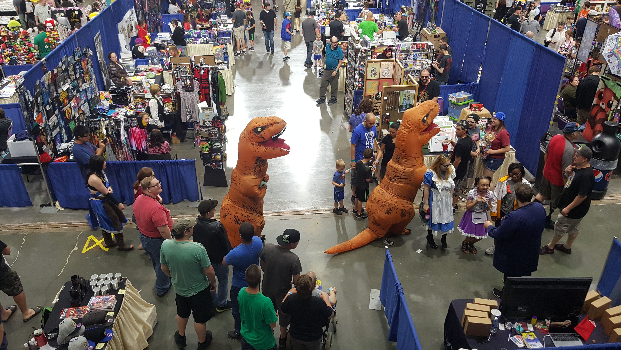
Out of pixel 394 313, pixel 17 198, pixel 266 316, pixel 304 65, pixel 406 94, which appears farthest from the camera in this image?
pixel 304 65

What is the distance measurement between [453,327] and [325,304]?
1.49 m

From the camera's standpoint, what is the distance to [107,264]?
20.6 ft

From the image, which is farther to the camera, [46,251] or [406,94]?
[406,94]

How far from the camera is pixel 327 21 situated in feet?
48.2

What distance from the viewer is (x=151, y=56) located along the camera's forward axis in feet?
38.8

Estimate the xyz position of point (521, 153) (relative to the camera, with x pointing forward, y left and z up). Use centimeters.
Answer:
(866, -405, 42)

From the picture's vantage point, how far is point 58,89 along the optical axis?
315 inches

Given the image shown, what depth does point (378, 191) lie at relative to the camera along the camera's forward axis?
21.6 feet

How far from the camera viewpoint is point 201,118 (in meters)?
8.14

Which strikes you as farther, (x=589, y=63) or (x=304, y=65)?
(x=304, y=65)

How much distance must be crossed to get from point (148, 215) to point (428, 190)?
146 inches

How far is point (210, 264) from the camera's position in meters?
4.42

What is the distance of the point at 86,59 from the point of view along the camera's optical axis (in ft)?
30.9

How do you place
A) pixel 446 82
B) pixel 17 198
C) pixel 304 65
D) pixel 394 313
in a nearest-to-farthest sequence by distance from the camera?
pixel 394 313, pixel 17 198, pixel 446 82, pixel 304 65

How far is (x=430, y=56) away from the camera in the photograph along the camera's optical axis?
10.5 m

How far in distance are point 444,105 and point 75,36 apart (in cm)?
798

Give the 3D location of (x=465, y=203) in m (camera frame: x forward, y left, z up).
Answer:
(7.69, -2.66, -0.49)

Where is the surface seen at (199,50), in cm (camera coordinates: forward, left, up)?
(1250, 312, 351)

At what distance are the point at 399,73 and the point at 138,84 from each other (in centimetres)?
585

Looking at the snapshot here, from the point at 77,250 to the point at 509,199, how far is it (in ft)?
20.6

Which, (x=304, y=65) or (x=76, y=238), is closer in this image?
(x=76, y=238)

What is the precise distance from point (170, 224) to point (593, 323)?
469cm
